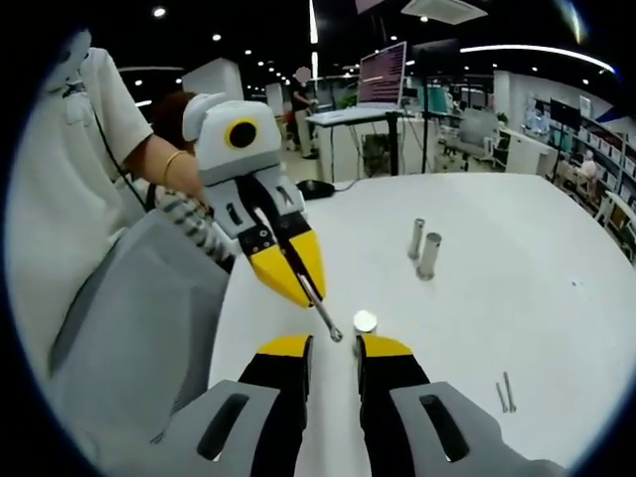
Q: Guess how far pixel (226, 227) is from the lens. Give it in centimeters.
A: About 14 cm
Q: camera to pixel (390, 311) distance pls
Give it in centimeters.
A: About 23 cm
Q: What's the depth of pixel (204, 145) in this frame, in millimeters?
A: About 128 mm
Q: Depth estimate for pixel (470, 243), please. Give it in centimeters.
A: About 30 cm
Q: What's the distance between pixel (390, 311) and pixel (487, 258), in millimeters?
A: About 194 mm
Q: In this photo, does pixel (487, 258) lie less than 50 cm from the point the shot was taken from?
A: Yes
